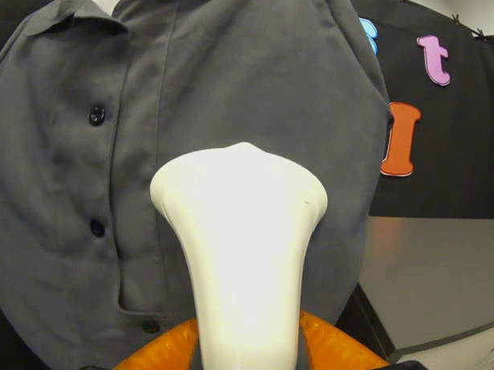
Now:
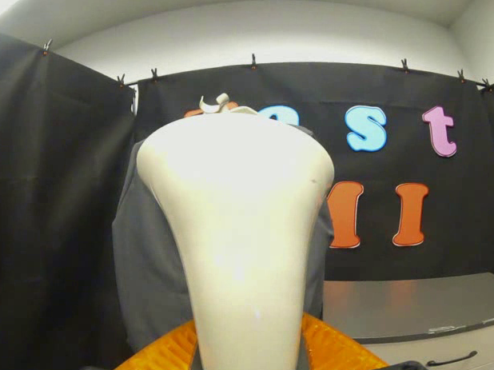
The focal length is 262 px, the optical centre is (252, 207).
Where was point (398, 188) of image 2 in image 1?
[389, 107]
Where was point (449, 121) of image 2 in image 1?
[444, 52]
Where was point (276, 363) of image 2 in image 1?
on the gripper
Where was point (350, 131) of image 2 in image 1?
hidden
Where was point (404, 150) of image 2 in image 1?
[395, 69]
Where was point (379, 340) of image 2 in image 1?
[455, 321]
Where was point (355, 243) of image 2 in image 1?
hidden
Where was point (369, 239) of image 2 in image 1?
hidden
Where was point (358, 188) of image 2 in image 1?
hidden
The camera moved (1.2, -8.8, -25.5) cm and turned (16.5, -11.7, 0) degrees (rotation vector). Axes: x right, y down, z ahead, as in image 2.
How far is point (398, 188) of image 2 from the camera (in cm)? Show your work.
Same point in image 1: (389, 107)
Lens distortion: too large to triangulate
Depth by eye ≈ 102.0 cm
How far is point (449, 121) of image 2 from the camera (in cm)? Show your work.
Same point in image 1: (444, 52)
Lens distortion: too large to triangulate
Depth by eye ≈ 97.2 cm
